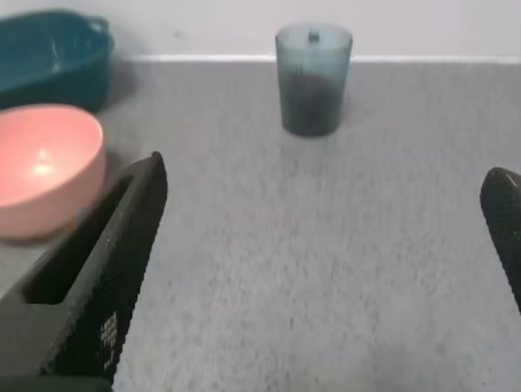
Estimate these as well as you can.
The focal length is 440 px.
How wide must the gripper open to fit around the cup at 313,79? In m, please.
around 0.075 meters

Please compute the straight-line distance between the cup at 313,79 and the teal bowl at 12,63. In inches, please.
around 17.1 inches

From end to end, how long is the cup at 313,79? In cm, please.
around 13.3 centimeters

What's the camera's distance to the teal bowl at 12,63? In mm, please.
around 597 millimeters

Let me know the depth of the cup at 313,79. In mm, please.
around 464 millimeters

